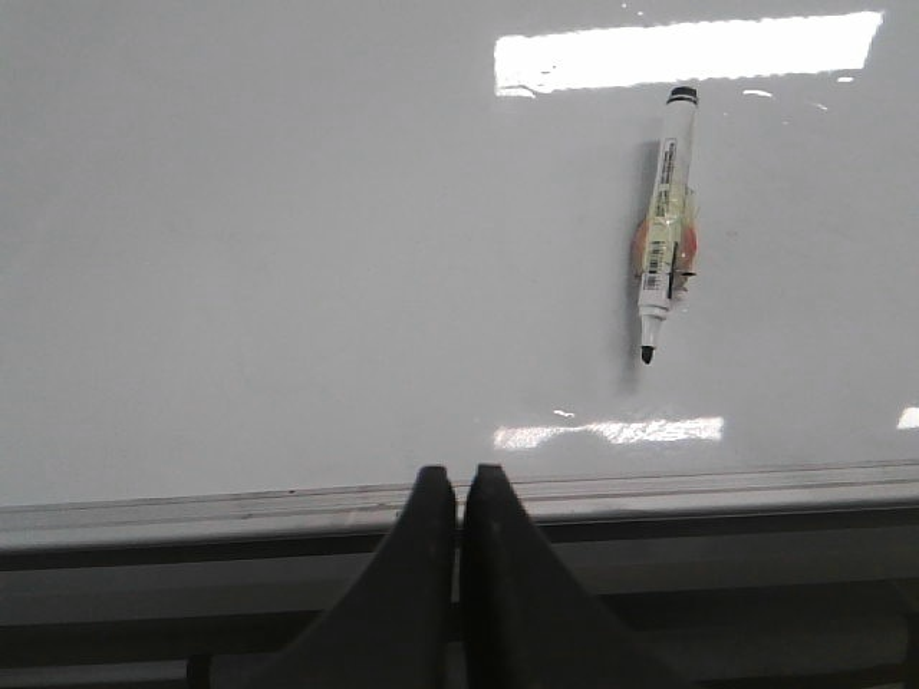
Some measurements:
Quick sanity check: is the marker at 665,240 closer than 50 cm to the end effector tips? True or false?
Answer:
True.
